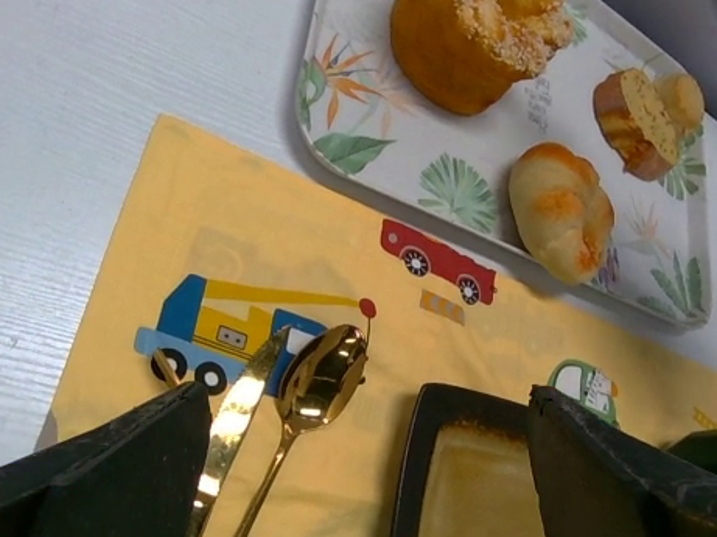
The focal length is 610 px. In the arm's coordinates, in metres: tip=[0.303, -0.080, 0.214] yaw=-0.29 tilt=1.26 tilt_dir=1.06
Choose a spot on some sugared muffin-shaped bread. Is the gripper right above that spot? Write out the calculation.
Sugared muffin-shaped bread: pixel (478, 21)
Where the gripper would land: (159, 460)
Error right in the image ≈ 0.140 m
Error up in the image ≈ 0.275 m
Image right, in the arm's axes = (cos(yaw), sin(yaw)) = (cos(-0.29), sin(-0.29)) = (0.958, -0.286)
Image up, in the arm's axes = (-sin(yaw), cos(yaw)) = (0.286, 0.958)
Move = error right × image right + error up × image up = 0.140 × (0.958, -0.286) + 0.275 × (0.286, 0.958) = (0.213, 0.223) m
Goal = tip + move = (0.303, -0.080) + (0.213, 0.223) = (0.516, 0.143) m
Distance to move = √(0.213² + 0.223²) = 0.308 m
Lined up (within 0.02 m)? 0.308 ≥ 0.02, so no
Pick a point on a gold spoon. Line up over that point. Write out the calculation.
Gold spoon: pixel (322, 379)
Where the gripper would land: (159, 460)
Error right in the image ≈ 0.073 m
Error up in the image ≈ 0.046 m
Image right, in the arm's axes = (cos(yaw), sin(yaw)) = (cos(-0.29), sin(-0.29)) = (0.958, -0.286)
Image up, in the arm's axes = (-sin(yaw), cos(yaw)) = (0.286, 0.958)
Move = error right × image right + error up × image up = 0.073 × (0.958, -0.286) + 0.046 × (0.286, 0.958) = (0.083, 0.023) m
Goal = tip + move = (0.303, -0.080) + (0.083, 0.023) = (0.386, -0.057) m
Distance to move = √(0.083² + 0.023²) = 0.086 m
Lined up already (within 0.02 m)? 0.086 ≥ 0.02, so no
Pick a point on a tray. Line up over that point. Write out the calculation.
Tray: pixel (370, 128)
Where the gripper would land: (159, 460)
Error right in the image ≈ 0.109 m
Error up in the image ≈ 0.228 m
Image right, in the arm's axes = (cos(yaw), sin(yaw)) = (cos(-0.29), sin(-0.29)) = (0.958, -0.286)
Image up, in the arm's axes = (-sin(yaw), cos(yaw)) = (0.286, 0.958)
Move = error right × image right + error up × image up = 0.109 × (0.958, -0.286) + 0.228 × (0.286, 0.958) = (0.170, 0.187) m
Goal = tip + move = (0.303, -0.080) + (0.170, 0.187) = (0.473, 0.107) m
Distance to move = √(0.170² + 0.187²) = 0.253 m
Lined up already (within 0.02 m)? 0.253 ≥ 0.02, so no
